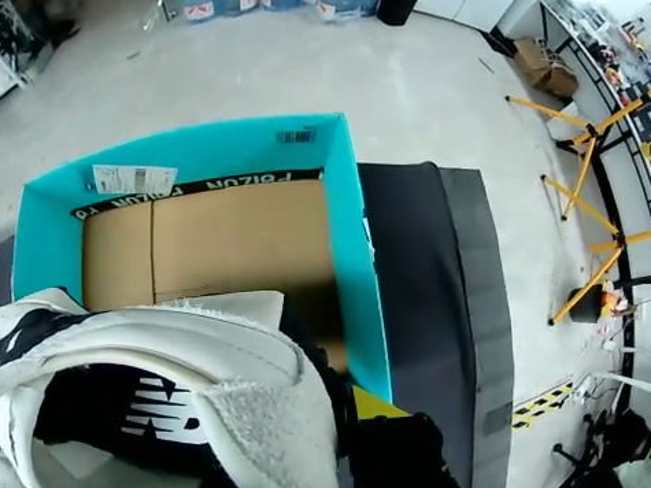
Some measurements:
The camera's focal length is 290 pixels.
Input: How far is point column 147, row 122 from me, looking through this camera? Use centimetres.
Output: The camera is 125.9 centimetres from point column 147, row 122.
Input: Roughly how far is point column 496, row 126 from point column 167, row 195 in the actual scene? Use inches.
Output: Straight line: 75.6 inches.
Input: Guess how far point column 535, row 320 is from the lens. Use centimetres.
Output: Looks like 124.8 centimetres.
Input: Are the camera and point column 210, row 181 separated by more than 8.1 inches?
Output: Yep.
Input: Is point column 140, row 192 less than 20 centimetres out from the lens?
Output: Nope.
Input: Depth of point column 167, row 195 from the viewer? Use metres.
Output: Its depth is about 0.361 metres.
